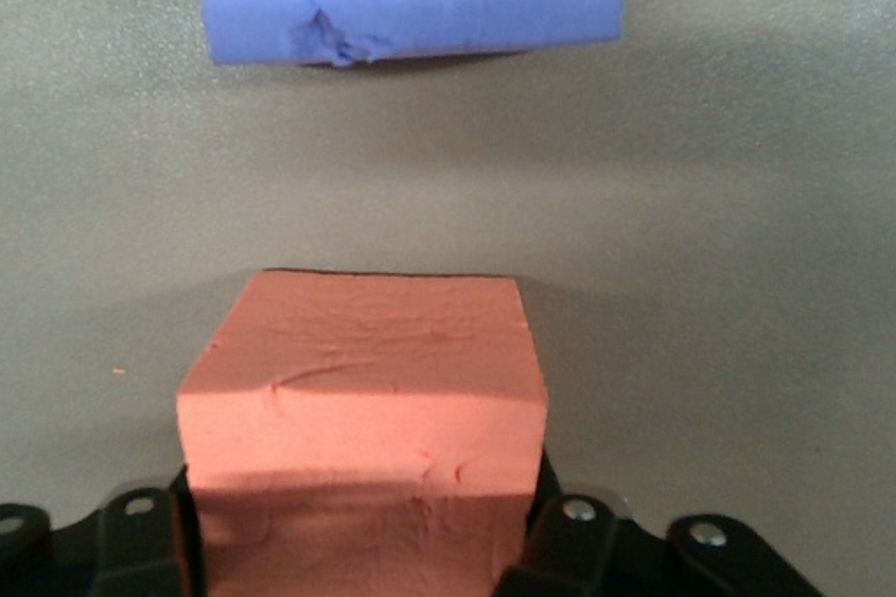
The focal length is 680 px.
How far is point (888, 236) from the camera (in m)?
0.166
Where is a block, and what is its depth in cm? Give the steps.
Location: (363, 411)
Opposite edges: (183, 449), (541, 449)
Size in the image = 541 − 183 = 358 px
Real size ≈ 6.0 cm
Depth = focal length × real size / size in the image = 680 × 6.0 / 358 = 11.4 cm
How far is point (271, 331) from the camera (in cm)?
13.4
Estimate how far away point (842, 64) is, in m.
0.157
